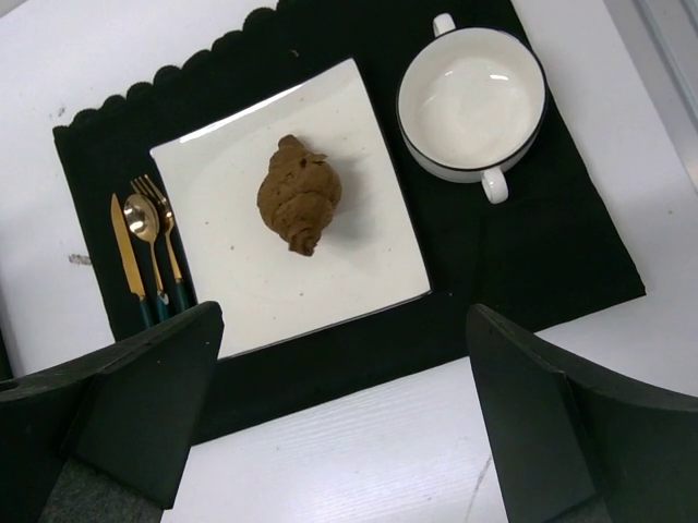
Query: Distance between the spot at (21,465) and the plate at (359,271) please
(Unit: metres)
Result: Roughly 0.303 m in a straight line.
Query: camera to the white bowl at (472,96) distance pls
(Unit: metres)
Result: 0.338 m or so.
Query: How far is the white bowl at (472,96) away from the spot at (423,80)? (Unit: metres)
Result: Roughly 0.042 m in a straight line.
